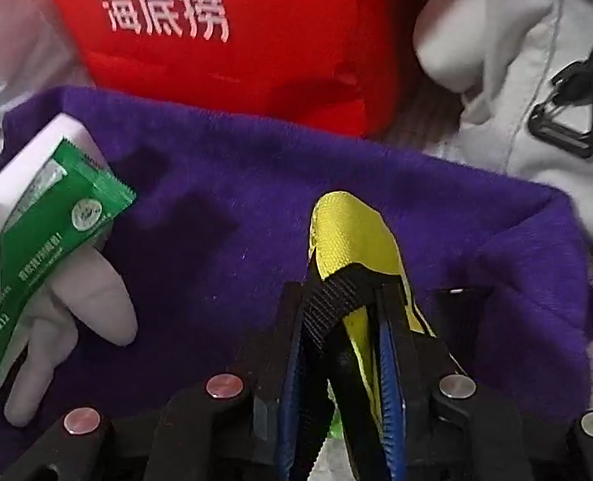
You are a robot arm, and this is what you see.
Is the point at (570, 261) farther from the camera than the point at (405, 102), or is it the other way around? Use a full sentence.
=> From the camera's viewpoint, the farther of the point at (570, 261) and the point at (405, 102) is the point at (405, 102).
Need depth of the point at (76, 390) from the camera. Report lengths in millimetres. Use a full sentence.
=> The distance between the lens and the point at (76, 390) is 202 millimeters.
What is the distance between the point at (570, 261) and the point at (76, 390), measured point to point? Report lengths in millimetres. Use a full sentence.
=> Measured in 3D, the distance from the point at (570, 261) to the point at (76, 390) is 231 millimeters.
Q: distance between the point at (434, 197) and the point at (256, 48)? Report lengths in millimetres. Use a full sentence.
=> Between the point at (434, 197) and the point at (256, 48), the distance is 113 millimeters.
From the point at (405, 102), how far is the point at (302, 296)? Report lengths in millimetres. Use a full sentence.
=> The distance separating the point at (405, 102) and the point at (302, 296) is roughly 188 millimeters.
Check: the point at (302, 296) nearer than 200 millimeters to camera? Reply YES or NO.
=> YES
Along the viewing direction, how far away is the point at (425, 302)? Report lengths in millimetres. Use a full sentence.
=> The point at (425, 302) lies at roughly 204 millimeters from the camera.
